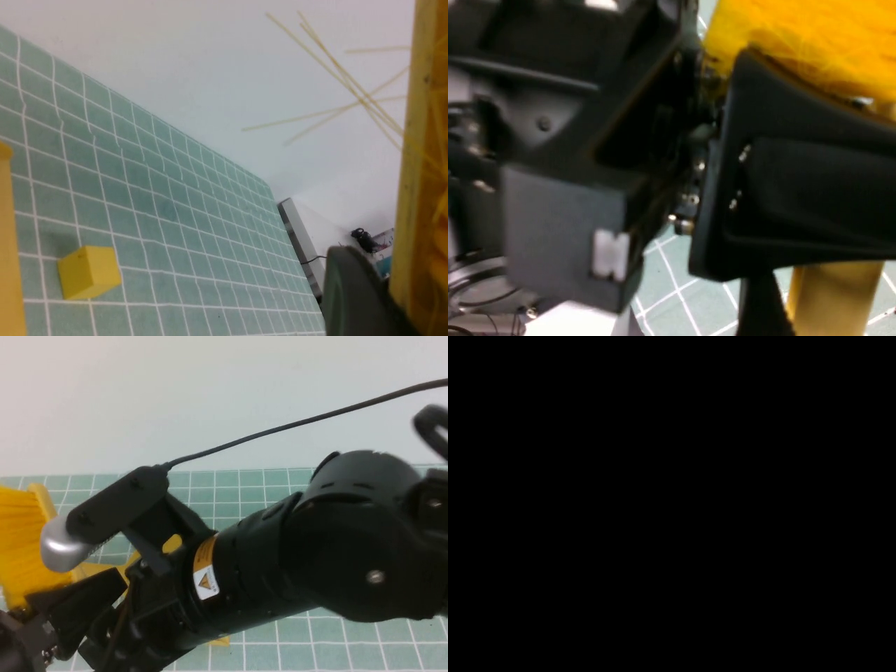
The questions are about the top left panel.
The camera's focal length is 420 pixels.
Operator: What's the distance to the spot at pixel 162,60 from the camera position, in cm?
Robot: Roughly 70.5 centimeters
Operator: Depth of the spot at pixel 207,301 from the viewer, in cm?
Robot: Roughly 68.1 centimeters
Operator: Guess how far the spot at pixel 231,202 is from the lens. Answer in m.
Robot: Roughly 1.034 meters
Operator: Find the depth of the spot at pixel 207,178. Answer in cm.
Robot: Roughly 96.4 centimeters
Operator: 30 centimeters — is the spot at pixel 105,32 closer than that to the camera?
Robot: No
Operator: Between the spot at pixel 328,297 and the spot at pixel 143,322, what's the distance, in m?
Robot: Roughly 0.441 meters
